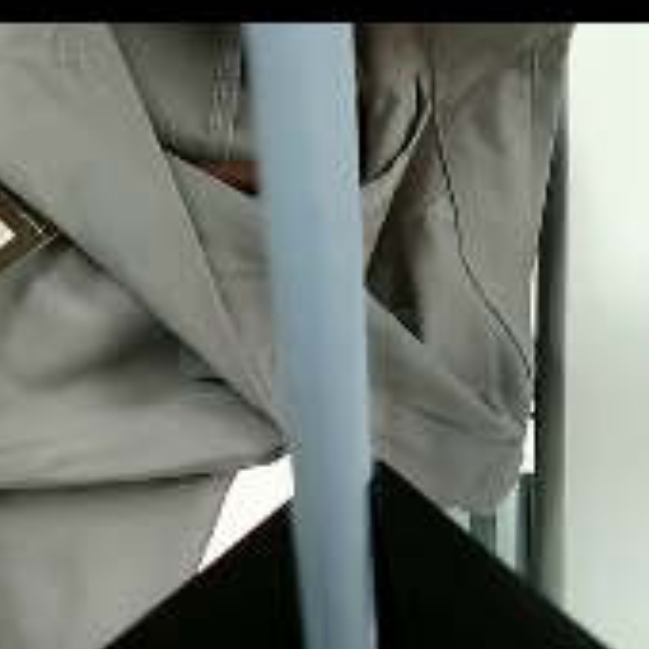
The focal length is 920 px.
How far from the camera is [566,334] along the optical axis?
1.002 feet

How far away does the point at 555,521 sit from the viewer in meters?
0.296

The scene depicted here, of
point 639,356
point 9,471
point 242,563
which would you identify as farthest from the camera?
point 639,356

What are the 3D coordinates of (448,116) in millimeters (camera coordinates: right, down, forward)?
(39, -66, 291)

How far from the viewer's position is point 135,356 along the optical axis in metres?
0.249

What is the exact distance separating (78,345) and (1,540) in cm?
5.4

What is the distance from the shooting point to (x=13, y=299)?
0.791 feet

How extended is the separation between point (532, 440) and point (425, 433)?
0.169ft

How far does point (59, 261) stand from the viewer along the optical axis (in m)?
0.246

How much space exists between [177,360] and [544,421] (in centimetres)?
12.3

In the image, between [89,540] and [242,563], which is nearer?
[242,563]

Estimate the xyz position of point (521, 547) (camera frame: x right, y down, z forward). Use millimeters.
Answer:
(63, 72, 291)

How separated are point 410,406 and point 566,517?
0.252ft

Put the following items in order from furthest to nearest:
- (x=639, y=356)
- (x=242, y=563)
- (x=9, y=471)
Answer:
1. (x=639, y=356)
2. (x=9, y=471)
3. (x=242, y=563)

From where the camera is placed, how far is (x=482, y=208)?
11.34 inches

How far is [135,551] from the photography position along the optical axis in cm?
24.5

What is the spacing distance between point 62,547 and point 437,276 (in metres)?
0.131

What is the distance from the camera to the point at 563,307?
30.6 cm

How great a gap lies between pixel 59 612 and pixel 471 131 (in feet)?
0.614

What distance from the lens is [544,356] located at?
0.987ft

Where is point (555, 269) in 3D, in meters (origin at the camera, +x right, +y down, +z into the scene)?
(0.077, -0.019, 0.307)

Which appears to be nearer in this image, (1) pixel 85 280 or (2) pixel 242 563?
(2) pixel 242 563
